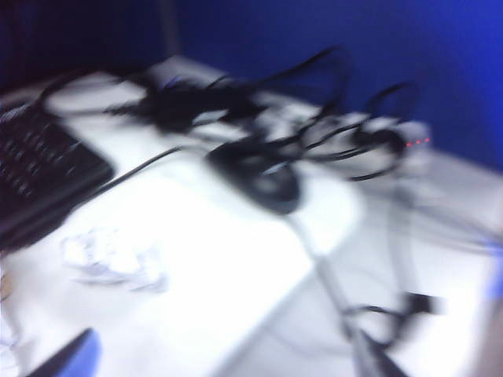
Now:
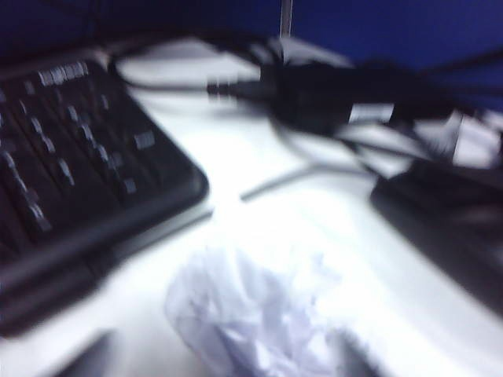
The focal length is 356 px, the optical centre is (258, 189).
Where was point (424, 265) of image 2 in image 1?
[225, 188]
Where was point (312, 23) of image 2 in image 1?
[192, 48]
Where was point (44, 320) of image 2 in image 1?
[38, 236]
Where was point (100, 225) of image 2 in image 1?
[58, 190]
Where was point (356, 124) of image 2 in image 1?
[203, 123]
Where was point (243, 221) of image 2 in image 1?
[137, 181]
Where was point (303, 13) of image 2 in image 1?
[184, 40]
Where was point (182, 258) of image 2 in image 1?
[105, 202]
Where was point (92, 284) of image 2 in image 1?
[59, 218]
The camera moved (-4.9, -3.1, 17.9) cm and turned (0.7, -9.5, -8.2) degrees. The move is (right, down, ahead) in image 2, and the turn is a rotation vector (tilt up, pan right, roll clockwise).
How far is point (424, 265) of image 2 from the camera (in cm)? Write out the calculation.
Same point in image 1: (225, 188)
Lens distortion: small
Corrected for the turn = (225, 188) rotated by (-0.7, 9.5, 8.2) degrees = (284, 192)
Parallax in x = 284 - 424 = -140 px
Pixels from centre = 284 - 258 = 26 px
Depth = (focal length · move right - pixels from centre · move ahead) / parallax = (356 · (-4.9) - 26 · 17.9) / (-140) = (-1744.4 - 465.4) / (-140) = -2209.8 / (-140) = 15.8 cm
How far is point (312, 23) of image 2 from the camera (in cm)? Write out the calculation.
Same point in image 1: (192, 48)
Lens distortion: small
Corrected for the turn = (192, 48) rotated by (-0.7, 9.5, 8.2) degrees = (272, 51)
Parallax in x = 272 - 312 = -40 px
Pixels from centre = 272 - 258 = 14 px
Depth = (focal length · move right - pixels from centre · move ahead) / parallax = (356 · (-4.9) - 14 · 17.9) / (-40) = (-1744.4 - 250.6) / (-40) = -1995 / (-40) = 49.9 cm
